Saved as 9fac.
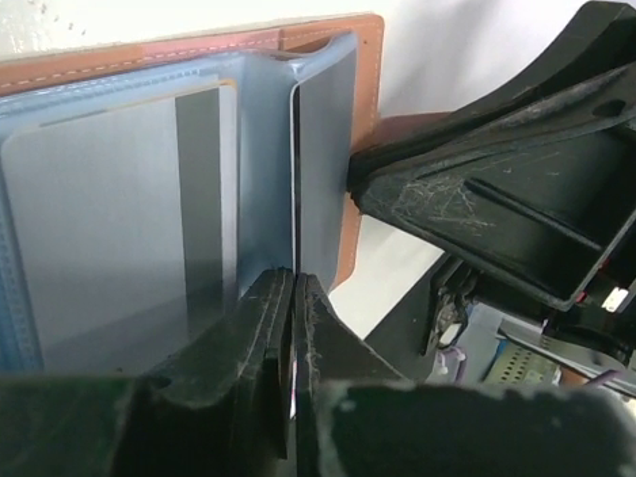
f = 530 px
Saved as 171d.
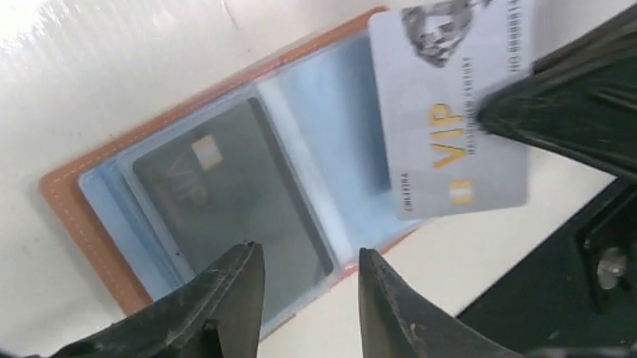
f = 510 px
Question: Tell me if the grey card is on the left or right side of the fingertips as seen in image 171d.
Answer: right

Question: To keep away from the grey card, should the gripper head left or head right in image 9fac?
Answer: right

